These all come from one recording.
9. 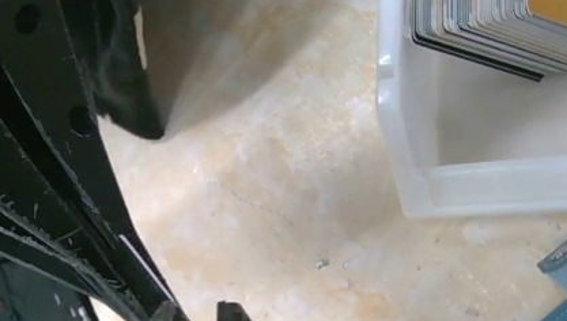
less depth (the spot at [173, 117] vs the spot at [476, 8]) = the spot at [476, 8]
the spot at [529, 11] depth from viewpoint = 25.5 centimetres
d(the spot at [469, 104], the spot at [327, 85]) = 8.5 centimetres
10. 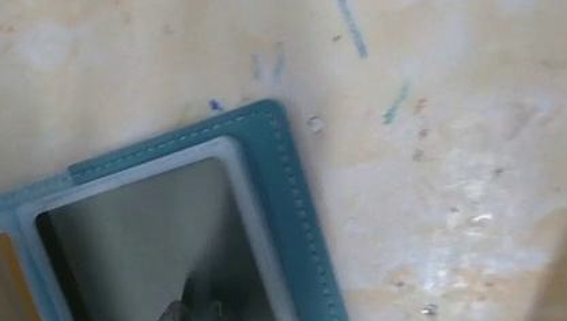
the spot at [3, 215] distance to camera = 15.6 centimetres
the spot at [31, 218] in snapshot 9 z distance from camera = 15.9 centimetres
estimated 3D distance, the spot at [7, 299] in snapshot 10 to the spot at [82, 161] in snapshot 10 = 4.3 centimetres
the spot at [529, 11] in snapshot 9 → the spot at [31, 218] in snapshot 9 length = 20.7 centimetres
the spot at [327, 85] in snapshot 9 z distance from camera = 37.1 centimetres
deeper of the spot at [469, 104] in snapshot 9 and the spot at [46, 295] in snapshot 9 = the spot at [46, 295] in snapshot 9
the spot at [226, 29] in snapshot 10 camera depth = 14.9 centimetres
